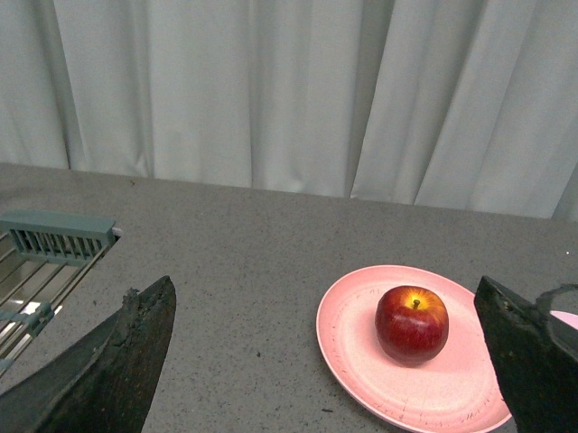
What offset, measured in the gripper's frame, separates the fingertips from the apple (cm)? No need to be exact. right: 12, down: 20, forward: 19
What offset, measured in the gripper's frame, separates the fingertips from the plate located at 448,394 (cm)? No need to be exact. right: 16, down: 28, forward: 16
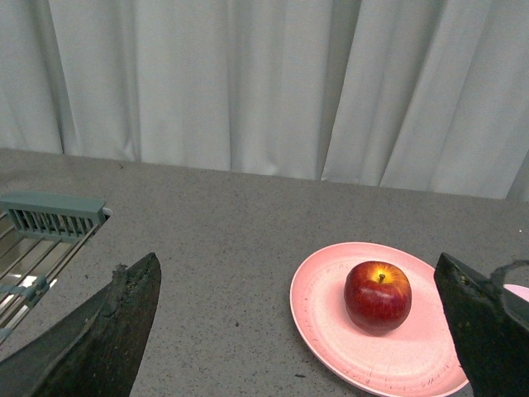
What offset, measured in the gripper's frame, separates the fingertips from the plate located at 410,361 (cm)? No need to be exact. right: 16, down: 28, forward: 15
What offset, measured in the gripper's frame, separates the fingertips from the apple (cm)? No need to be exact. right: 12, down: 20, forward: 19
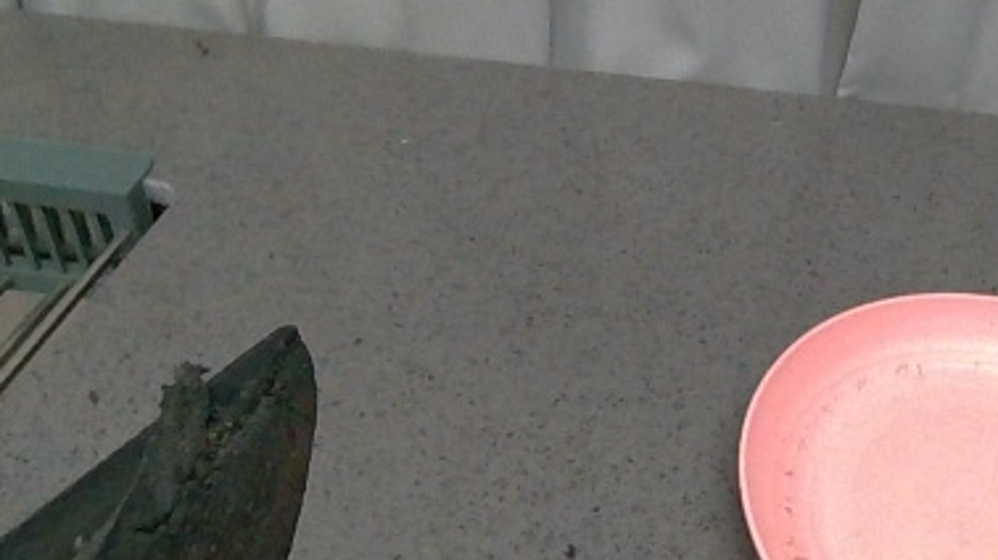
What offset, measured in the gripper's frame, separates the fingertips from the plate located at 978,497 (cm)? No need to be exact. right: 13, down: 27, forward: 23
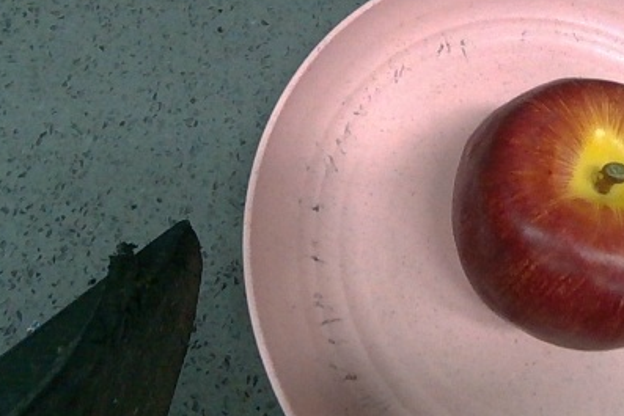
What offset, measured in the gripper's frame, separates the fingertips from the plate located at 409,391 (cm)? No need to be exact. left: 1, down: 11, forward: 6
